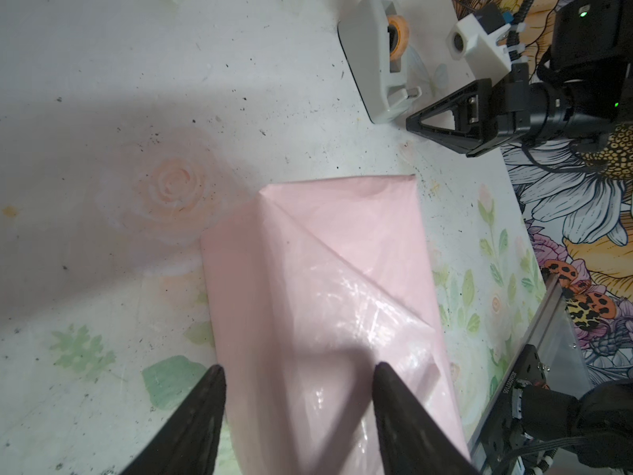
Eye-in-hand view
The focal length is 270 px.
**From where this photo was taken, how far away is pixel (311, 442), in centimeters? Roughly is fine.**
8 centimeters, roughly.

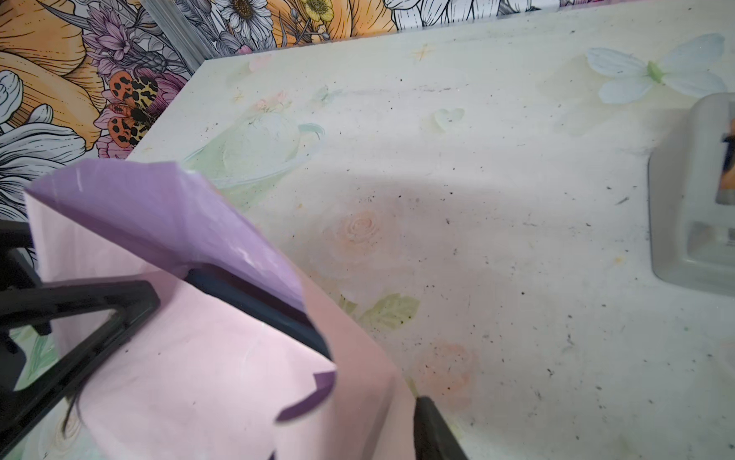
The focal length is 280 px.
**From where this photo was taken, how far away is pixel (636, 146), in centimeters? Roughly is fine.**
25 centimeters, roughly.

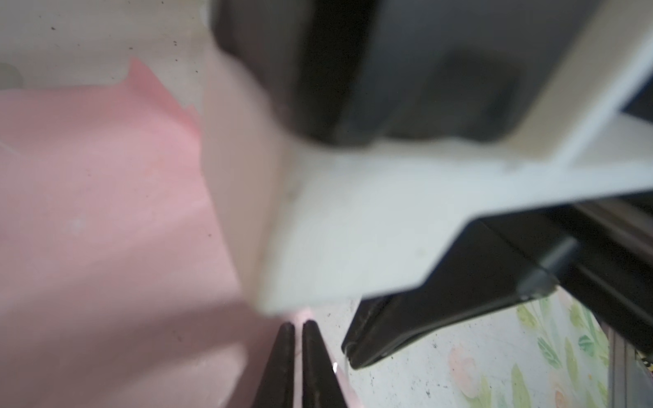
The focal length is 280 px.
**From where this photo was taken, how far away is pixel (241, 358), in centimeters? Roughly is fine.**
9 centimeters, roughly.

